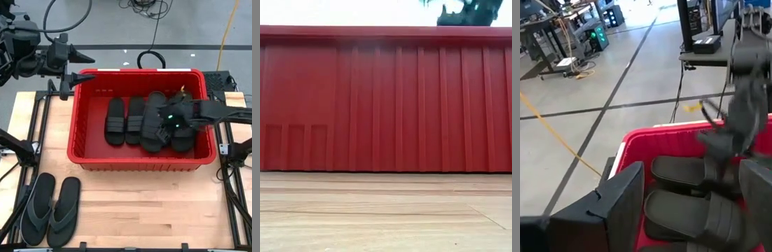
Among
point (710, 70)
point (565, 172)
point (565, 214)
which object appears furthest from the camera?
point (710, 70)

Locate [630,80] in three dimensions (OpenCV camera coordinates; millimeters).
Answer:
(-234, -701, 3581)

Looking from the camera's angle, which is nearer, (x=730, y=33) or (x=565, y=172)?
(x=730, y=33)

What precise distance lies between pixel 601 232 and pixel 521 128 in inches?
140.18

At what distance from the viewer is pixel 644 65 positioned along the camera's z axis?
12.887ft

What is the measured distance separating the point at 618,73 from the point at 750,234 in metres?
3.713

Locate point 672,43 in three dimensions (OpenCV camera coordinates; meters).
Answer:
(0.538, -1.635, 4.447)

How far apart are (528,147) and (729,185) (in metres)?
2.719

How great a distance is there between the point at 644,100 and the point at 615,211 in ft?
9.685

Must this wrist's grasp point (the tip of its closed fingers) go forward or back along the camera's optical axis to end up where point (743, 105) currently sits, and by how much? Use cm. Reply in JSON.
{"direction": "forward", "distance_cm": 23.4}

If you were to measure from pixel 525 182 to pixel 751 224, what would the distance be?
2.293 metres

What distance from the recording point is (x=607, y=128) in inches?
106.24

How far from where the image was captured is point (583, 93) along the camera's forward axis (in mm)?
3644

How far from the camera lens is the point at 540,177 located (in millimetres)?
2296

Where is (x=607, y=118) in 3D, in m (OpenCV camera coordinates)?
(-0.474, -0.100, 2.892)

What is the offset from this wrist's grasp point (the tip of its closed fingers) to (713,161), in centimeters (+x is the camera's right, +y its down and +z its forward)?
(15.8, 7.5, 48.7)

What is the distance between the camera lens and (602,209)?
0.207 feet

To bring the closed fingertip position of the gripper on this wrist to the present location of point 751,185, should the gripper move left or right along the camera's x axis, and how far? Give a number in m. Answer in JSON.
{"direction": "right", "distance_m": 0.021}

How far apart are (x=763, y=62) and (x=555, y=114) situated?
3.261m

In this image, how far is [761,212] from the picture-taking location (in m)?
0.080

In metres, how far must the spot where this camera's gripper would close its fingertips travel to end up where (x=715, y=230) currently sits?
0.436

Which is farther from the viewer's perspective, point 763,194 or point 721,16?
point 721,16

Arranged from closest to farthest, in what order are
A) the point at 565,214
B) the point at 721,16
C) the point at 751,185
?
the point at 565,214 → the point at 751,185 → the point at 721,16

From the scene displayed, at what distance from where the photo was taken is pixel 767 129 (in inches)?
22.18

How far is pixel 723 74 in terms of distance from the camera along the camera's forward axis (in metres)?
3.023

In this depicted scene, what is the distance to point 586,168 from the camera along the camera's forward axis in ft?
7.289
